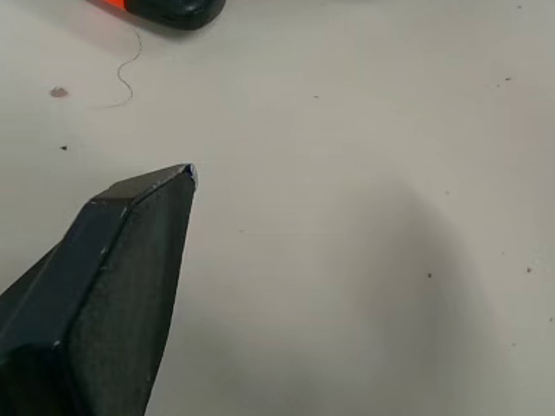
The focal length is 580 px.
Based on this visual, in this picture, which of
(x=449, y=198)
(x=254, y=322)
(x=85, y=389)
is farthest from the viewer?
(x=449, y=198)

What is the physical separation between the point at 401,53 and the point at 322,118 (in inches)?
1.47

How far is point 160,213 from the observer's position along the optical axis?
0.087 metres

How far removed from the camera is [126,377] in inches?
2.99

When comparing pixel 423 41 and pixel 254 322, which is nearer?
pixel 254 322

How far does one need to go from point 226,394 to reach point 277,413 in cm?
1.0

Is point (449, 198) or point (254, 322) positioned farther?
point (449, 198)

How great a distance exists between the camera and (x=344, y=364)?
116mm

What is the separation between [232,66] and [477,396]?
0.313 ft

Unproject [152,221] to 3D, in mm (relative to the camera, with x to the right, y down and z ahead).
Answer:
(-17, 2, 83)

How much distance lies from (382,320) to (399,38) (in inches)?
3.39

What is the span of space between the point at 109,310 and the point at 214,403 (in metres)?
0.040

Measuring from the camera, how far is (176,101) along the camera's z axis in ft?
0.450

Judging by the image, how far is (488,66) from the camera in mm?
166

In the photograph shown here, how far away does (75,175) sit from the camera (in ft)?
0.401

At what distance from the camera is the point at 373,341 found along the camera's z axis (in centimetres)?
11.9

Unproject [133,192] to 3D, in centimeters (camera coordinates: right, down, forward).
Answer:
(-1.9, -0.2, 8.2)

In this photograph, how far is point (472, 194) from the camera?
0.466 feet

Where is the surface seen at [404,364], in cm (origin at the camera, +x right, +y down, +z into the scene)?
(2.6, 3.2, 11.8)

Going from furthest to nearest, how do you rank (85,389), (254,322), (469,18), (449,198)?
1. (469,18)
2. (449,198)
3. (254,322)
4. (85,389)

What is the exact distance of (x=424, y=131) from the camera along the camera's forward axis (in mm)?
149

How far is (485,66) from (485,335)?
8.4 centimetres
